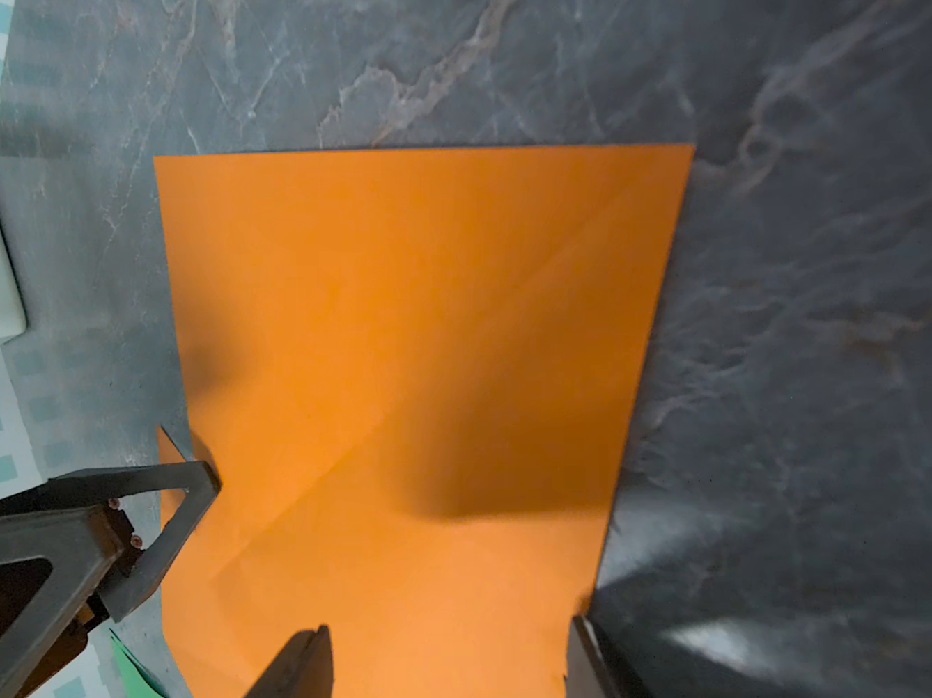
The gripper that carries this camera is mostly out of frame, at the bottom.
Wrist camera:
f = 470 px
- Vertical gripper aim correction toward the paper at (420, 326) (wrist cam): Up
- fingertips to the paper at (420, 326) along approach axis: 4 centimeters
